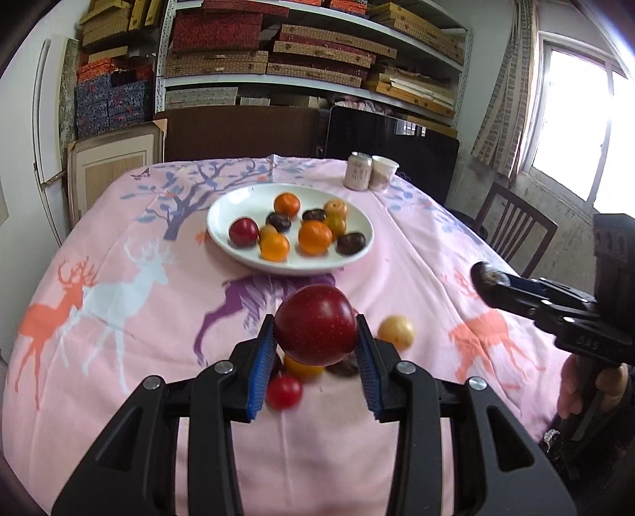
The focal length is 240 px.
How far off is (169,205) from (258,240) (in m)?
0.230

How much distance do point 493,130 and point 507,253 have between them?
922mm

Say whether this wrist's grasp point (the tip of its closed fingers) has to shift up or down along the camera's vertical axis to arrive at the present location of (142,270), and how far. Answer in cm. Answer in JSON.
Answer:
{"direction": "up", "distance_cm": 2.3}

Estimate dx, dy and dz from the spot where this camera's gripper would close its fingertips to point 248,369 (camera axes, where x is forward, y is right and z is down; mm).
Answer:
(-53, -23, 3)

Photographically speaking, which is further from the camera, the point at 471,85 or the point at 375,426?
the point at 471,85

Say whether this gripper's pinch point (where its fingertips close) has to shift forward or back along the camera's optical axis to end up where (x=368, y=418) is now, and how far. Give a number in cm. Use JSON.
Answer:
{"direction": "forward", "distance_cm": 4.6}

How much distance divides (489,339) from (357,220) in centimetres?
28.3

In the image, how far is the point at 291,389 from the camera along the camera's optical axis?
0.172m

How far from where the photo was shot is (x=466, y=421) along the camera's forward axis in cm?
5.1

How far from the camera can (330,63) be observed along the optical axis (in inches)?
39.57

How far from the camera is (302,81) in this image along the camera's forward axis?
103.5 centimetres

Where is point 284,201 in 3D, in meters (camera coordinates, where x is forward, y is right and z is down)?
(0.389, -0.048, -0.097)

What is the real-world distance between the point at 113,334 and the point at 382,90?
150.9 centimetres

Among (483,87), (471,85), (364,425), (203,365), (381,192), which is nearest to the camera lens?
(364,425)

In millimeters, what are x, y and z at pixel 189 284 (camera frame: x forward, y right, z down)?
(269, -150, 28)

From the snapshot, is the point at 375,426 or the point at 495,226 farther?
the point at 495,226

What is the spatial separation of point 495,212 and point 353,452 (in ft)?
5.378

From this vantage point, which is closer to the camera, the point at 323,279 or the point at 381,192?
the point at 323,279

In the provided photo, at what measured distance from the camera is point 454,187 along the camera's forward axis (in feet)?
5.139

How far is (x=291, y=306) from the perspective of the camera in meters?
0.106

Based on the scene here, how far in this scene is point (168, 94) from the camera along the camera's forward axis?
2.872ft

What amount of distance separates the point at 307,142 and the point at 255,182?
823 mm

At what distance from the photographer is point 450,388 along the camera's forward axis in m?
0.067

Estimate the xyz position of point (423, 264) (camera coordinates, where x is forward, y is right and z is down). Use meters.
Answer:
(0.375, 0.181, 0.006)

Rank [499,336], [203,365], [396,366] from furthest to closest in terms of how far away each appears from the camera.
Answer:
[499,336] → [203,365] → [396,366]

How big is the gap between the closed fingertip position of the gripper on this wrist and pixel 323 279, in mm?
184

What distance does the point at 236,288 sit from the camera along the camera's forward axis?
0.277 metres
